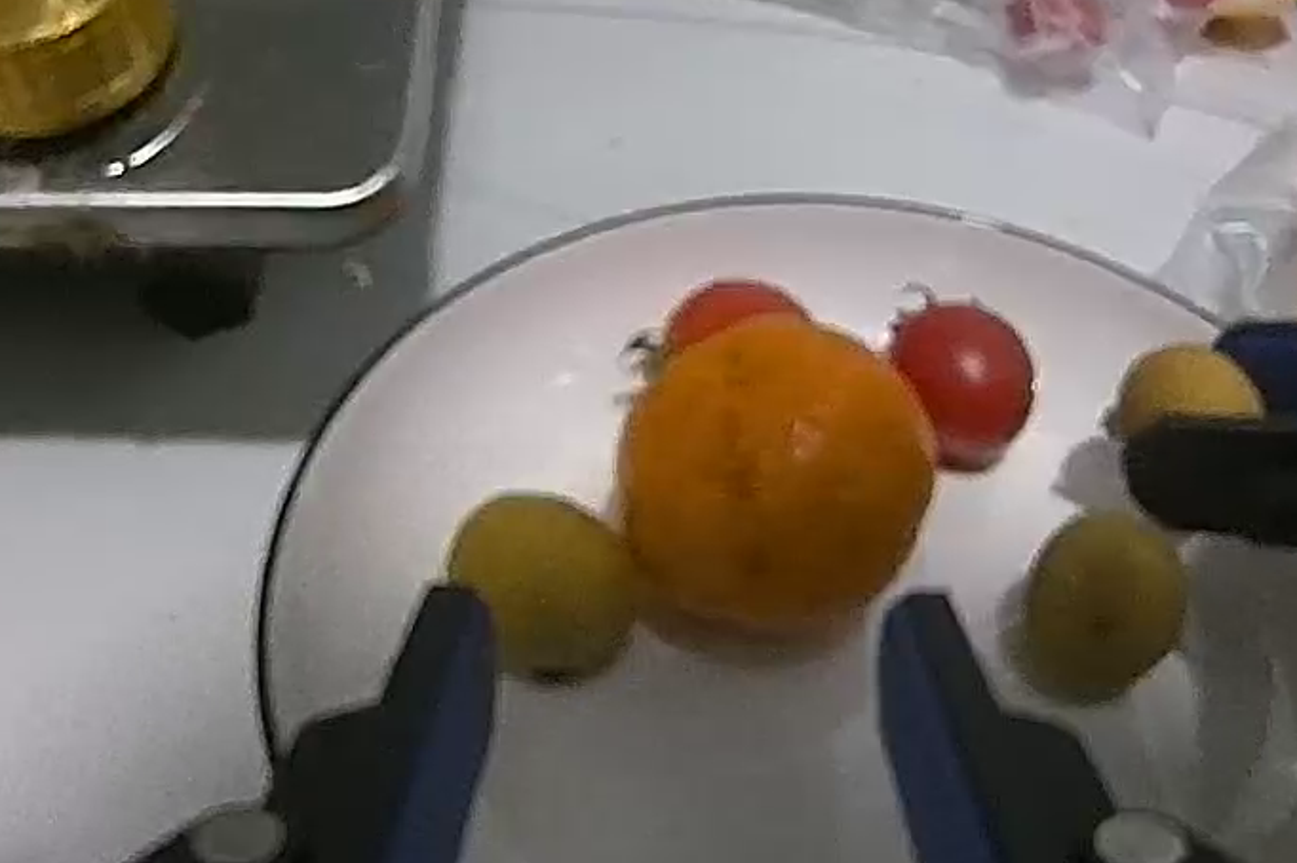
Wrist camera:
(1) Which side of the small yellow fruit at x=550, y=567, left or right in the camera view, faces away from the orange at x=773, y=455?
Solution: left
(2) Splitting the picture with one vertical line so the orange at x=773, y=455 and the small yellow fruit at x=550, y=567 land on different sides, which side gets the small yellow fruit at x=550, y=567: right or left?
Solution: left
